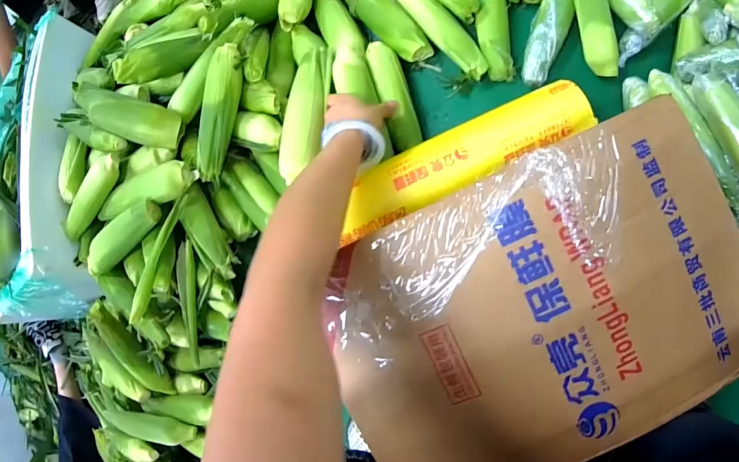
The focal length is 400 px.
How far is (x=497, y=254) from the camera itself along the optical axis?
0.338m

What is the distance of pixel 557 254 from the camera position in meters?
0.321

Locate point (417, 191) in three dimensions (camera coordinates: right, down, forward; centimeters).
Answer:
(5.5, -4.6, 45.7)

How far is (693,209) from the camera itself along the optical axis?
0.275 meters

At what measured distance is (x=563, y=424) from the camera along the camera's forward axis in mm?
308

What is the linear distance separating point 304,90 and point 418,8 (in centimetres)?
21.9

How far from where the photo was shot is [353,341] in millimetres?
377

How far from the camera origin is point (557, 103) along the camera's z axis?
1.410 feet

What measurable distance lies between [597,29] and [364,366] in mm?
527

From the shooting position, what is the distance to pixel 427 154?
460mm

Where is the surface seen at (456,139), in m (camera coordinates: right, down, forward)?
(0.101, -0.108, 0.456)

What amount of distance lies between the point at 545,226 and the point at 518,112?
0.612ft

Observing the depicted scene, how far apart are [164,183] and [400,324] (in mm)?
419

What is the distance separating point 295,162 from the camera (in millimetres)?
528

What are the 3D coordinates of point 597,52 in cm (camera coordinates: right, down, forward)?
(31.3, -25.2, 45.3)

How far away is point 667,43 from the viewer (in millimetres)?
442

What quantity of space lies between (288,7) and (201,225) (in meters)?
0.369

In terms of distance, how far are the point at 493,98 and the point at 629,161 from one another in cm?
28.9
